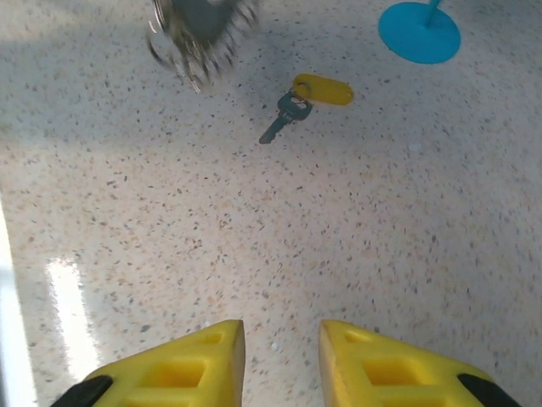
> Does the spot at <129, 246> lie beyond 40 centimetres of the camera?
No.
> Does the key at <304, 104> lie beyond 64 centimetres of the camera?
No.
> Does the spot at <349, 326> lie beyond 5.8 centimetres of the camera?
Yes.
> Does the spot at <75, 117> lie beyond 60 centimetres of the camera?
No.
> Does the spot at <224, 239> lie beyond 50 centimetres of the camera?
No.
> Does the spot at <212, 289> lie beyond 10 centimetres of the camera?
Yes.
